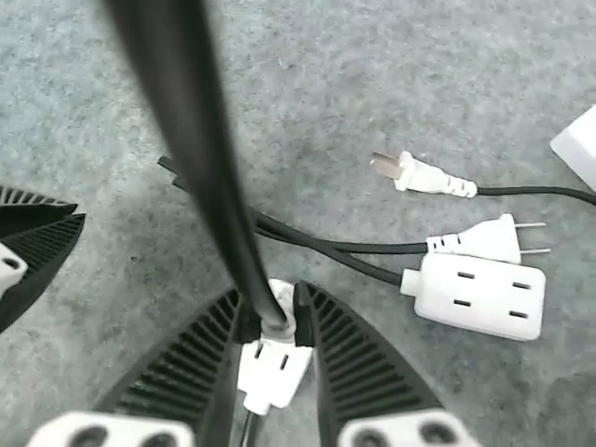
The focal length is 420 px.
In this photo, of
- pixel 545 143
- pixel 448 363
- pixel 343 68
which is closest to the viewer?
pixel 448 363

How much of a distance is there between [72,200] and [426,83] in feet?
0.687

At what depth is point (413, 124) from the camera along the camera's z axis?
225mm

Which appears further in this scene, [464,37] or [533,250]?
[464,37]

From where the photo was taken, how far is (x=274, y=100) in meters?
0.240

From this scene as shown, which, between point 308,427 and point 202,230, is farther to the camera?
point 202,230

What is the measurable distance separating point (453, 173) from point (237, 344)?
154 millimetres

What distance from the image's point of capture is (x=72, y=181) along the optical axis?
0.246 meters

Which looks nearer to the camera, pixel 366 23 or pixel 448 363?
pixel 448 363

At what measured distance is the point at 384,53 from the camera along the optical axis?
0.785 feet

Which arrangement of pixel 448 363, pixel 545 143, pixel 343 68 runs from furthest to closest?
pixel 343 68 > pixel 545 143 > pixel 448 363

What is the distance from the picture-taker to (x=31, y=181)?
249 millimetres

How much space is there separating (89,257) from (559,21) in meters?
0.286

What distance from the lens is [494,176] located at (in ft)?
0.694

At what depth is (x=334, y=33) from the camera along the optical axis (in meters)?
0.247

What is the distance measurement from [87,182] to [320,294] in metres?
0.182

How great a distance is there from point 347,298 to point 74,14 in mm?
255

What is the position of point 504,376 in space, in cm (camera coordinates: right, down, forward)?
(9.2, 6.9, 18.5)

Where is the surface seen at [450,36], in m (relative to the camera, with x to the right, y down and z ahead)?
(0.087, -0.101, 0.237)

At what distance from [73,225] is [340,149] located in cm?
13.5

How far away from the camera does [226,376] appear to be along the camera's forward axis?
0.094 meters

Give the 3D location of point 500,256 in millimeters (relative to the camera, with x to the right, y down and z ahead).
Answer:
(93, 17, 191)

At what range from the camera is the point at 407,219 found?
0.211m
